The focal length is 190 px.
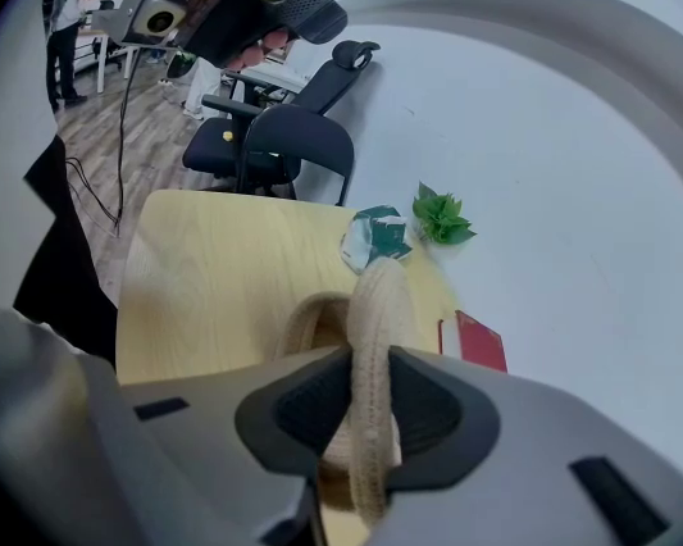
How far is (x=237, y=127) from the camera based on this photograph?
0.597 metres

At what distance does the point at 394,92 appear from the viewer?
576 millimetres

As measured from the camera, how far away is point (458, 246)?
452 millimetres

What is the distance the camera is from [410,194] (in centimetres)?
57.0

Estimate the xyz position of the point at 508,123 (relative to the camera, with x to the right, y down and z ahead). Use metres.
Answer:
(0.398, -0.362, 0.284)

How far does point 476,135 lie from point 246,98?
5.873ft

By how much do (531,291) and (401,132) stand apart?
0.653m

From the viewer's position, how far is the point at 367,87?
28.02 inches

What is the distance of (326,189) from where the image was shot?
1.022m

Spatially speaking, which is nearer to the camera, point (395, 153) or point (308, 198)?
point (395, 153)

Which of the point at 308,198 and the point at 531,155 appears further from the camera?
the point at 308,198

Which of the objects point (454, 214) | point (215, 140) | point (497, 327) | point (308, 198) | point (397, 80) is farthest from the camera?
point (308, 198)

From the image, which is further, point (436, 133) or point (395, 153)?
point (395, 153)

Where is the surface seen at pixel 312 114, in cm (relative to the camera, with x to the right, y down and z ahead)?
(-13.3, -59.5, 60.5)

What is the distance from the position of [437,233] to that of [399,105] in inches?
22.21

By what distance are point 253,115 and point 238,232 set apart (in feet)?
1.869

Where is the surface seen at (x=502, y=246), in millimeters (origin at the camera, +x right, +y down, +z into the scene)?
(371, -54, 353)

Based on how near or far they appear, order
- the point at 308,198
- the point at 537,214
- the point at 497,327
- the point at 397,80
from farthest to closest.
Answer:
1. the point at 308,198
2. the point at 397,80
3. the point at 497,327
4. the point at 537,214

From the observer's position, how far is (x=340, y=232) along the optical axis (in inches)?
15.63

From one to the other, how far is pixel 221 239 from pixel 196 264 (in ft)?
0.180

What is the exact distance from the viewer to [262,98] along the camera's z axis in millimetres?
1578

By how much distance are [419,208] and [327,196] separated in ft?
2.100

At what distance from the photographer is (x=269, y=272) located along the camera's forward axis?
0.280 m
